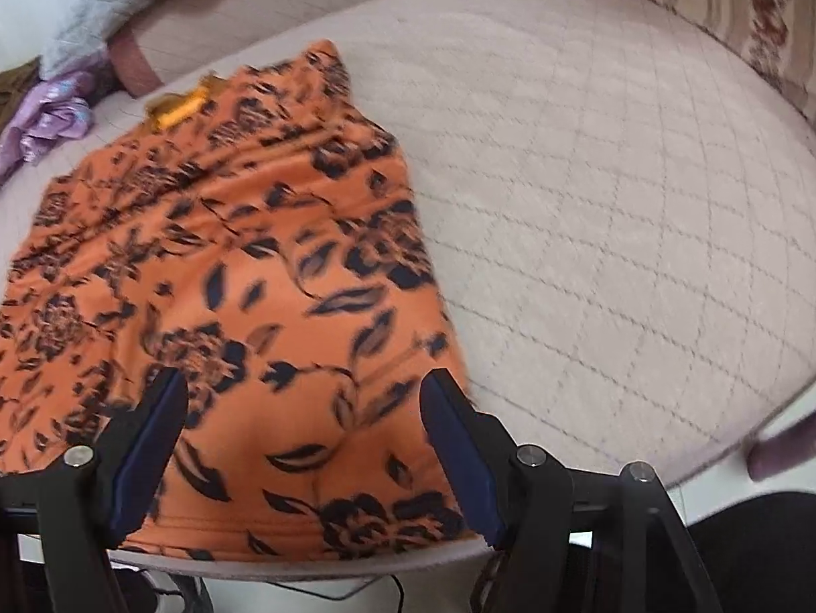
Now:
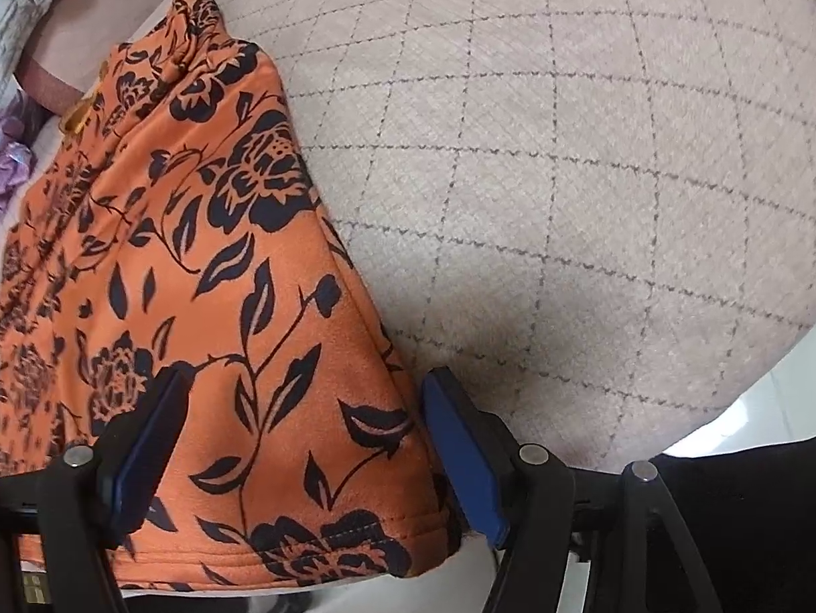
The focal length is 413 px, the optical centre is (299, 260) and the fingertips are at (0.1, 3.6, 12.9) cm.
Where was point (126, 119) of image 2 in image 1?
[250, 140]
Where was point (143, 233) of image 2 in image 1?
[263, 248]
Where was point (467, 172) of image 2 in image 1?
[536, 294]
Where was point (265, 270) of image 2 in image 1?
[389, 315]
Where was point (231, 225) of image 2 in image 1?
[365, 274]
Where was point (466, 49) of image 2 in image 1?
[554, 213]
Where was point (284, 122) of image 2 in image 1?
[414, 213]
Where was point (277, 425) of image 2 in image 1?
[367, 426]
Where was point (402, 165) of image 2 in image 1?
[494, 276]
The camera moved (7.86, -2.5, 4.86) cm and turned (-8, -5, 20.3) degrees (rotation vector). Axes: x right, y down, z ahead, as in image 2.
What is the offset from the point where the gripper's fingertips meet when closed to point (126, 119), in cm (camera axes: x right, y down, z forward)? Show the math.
Same point in image 1: (250, 140)
Lens distortion: too large to triangulate
Estimated depth ~ 28.8 cm
Right of the camera ~ -13.5 cm
Down from the camera ~ -11.0 cm
From the fingertips = (right, down, depth) - fingertips = (-13.5, -11.0, 28.8) - (0.1, 3.6, 12.9) = (-13.6, -14.6, 15.9) cm
Would closing now pinch that exact spot? no
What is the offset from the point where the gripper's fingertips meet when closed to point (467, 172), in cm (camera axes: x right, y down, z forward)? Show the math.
Same point in image 1: (536, 294)
Lens distortion: too large to triangulate
Estimated depth ~ 12.9 cm
Right of the camera ~ 5.7 cm
Down from the camera ~ -3.0 cm
From the fingertips = (right, down, depth) - fingertips = (5.7, -3.0, 12.9) - (0.1, 3.6, 12.9) = (5.6, -6.6, 0.0) cm
Would closing now pinch that exact spot? no
